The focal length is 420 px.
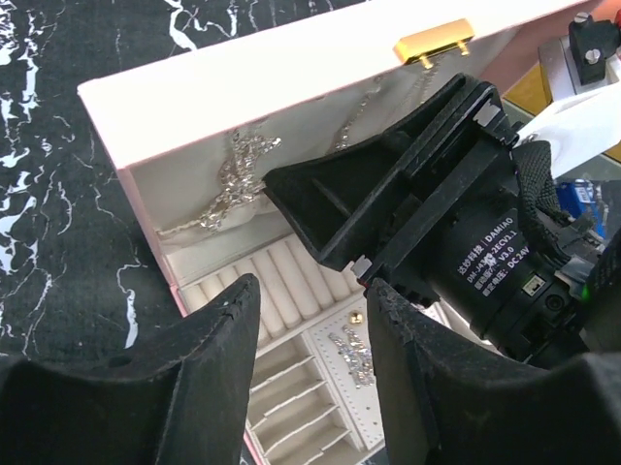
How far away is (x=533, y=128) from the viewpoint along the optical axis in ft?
0.556

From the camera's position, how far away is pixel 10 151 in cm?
31.4

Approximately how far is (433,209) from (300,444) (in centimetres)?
20.5

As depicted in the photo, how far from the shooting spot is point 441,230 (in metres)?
0.170

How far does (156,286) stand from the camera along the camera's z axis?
0.336 metres

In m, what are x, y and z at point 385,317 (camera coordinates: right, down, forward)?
(0.019, 0.021, 0.104)

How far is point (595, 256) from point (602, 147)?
73 millimetres

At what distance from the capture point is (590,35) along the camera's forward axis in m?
0.168

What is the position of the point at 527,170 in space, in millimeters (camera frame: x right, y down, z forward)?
(89, -26, 169)

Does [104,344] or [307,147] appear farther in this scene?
[104,344]

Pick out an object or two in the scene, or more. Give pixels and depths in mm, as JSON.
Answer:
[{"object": "gold bead", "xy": [357, 317], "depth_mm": 311}]

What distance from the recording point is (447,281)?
6.74 inches

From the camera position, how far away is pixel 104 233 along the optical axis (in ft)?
1.077

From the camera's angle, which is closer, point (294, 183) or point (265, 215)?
point (294, 183)

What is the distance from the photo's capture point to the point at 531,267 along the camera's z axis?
153 mm

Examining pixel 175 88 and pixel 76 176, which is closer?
pixel 175 88

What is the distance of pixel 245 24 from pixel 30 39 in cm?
17.4

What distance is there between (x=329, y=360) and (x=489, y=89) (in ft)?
0.684
